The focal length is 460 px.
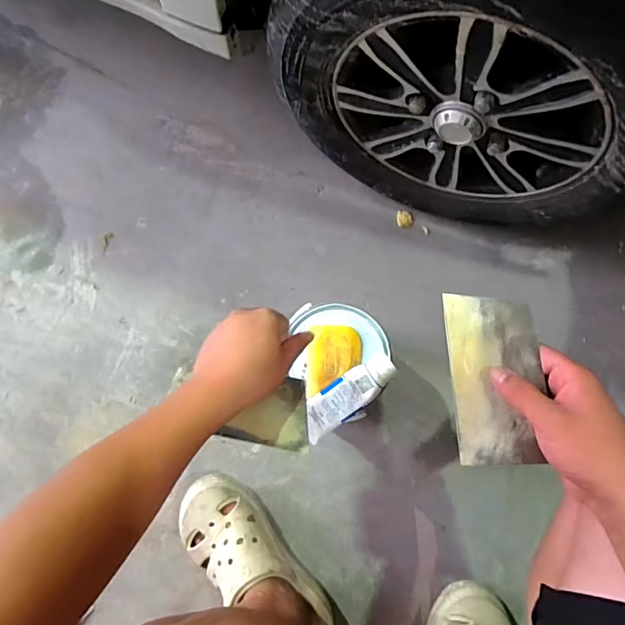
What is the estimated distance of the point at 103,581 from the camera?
310 mm

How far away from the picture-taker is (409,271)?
774 mm

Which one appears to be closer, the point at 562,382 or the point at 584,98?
the point at 562,382

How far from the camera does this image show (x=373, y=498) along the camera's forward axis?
2.350 feet

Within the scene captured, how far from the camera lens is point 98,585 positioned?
308 mm

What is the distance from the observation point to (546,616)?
0.429m

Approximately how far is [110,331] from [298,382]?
0.431 m

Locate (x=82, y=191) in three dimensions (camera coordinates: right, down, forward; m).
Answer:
(-0.397, -0.210, 0.794)

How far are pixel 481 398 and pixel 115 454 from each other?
0.293 meters

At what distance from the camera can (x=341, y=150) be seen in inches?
26.88

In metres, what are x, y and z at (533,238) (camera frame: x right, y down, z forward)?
(0.367, -0.123, 0.767)

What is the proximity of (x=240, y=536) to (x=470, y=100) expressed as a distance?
0.618m

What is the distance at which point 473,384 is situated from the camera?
0.401 m

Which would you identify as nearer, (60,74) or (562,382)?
(562,382)

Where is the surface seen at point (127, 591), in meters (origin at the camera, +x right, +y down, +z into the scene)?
(-0.267, 0.402, 0.664)

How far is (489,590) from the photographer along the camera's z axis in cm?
66.7

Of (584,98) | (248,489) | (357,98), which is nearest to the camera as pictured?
(584,98)

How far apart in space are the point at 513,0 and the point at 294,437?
41.1cm

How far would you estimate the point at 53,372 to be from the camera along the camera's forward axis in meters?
0.744

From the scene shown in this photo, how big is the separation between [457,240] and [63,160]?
69.4cm

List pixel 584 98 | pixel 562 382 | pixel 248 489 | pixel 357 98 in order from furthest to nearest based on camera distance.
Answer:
1. pixel 248 489
2. pixel 357 98
3. pixel 584 98
4. pixel 562 382

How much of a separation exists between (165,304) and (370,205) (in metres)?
0.384

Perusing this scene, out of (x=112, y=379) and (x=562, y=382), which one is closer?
(x=562, y=382)
